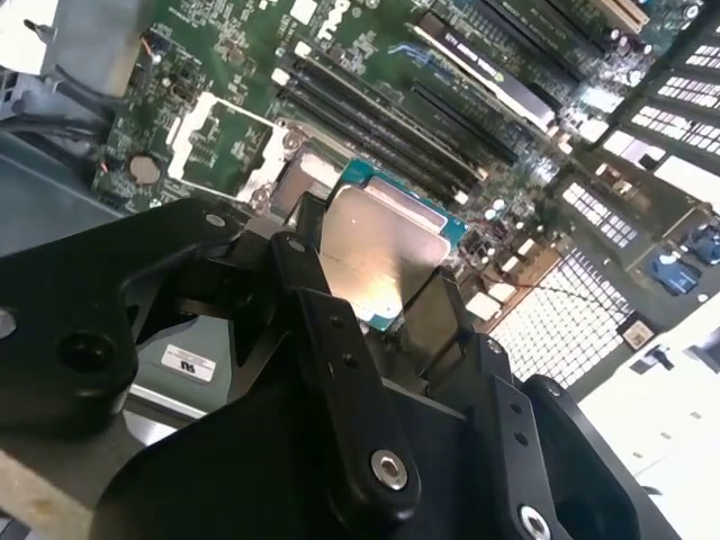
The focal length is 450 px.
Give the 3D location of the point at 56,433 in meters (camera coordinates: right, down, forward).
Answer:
(-0.039, 0.021, 0.057)

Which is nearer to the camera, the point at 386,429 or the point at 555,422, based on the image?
the point at 386,429

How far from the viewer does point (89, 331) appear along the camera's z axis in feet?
0.21

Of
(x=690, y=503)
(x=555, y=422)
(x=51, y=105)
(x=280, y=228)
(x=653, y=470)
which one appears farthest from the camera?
(x=690, y=503)

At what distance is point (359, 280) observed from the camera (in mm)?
147

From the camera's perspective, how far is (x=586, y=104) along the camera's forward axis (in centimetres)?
29.6

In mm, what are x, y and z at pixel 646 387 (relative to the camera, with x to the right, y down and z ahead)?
(302, 125, 464)

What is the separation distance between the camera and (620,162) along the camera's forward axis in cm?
28.0

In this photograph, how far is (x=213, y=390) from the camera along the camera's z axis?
0.849 ft

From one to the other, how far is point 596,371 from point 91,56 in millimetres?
368

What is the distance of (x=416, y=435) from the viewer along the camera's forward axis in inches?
3.08

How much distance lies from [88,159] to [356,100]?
0.20 metres

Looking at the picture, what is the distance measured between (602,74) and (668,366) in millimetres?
189

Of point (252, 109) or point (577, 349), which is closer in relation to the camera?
point (577, 349)

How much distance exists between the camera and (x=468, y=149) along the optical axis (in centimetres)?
30.9

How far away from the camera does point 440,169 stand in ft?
1.02

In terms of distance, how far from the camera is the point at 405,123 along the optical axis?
0.30 m

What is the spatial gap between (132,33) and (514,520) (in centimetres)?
33.8

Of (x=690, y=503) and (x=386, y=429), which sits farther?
(x=690, y=503)

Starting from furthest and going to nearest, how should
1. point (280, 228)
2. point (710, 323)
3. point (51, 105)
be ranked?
point (51, 105), point (710, 323), point (280, 228)

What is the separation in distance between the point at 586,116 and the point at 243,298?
0.29m

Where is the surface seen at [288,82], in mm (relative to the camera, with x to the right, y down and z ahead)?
(-44, -117, 278)

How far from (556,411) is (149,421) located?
0.673 feet
